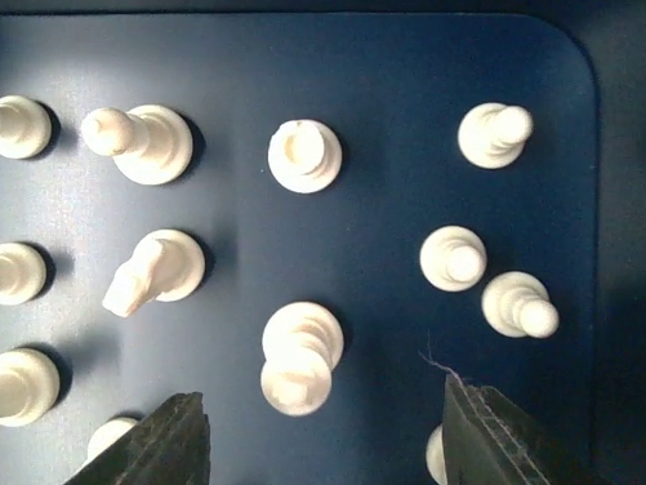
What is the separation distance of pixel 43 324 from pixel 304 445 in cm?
7.4

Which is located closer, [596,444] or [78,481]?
[78,481]

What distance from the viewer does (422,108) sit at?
137 mm

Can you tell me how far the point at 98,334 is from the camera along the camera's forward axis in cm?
14.3

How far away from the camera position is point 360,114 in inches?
5.43

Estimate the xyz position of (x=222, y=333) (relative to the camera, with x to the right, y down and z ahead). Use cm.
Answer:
(-2.6, 2.3, 14.2)

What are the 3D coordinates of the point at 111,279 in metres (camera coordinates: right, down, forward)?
(-0.054, 0.009, 0.143)

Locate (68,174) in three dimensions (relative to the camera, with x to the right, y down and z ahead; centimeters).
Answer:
(-6.5, -1.7, 14.2)

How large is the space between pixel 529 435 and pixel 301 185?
7.9 cm

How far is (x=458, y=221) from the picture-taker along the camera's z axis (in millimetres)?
138

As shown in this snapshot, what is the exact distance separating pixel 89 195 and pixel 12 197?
2.0 cm

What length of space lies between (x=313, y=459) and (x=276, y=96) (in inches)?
3.65

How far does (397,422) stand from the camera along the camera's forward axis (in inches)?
5.56

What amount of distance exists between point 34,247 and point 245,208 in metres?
0.06

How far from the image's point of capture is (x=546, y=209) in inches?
5.41

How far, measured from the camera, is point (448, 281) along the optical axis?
0.440ft

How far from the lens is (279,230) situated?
0.460 ft

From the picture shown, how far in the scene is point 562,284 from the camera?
0.14m

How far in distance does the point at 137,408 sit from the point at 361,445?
2.30 inches

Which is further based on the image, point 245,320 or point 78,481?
point 245,320
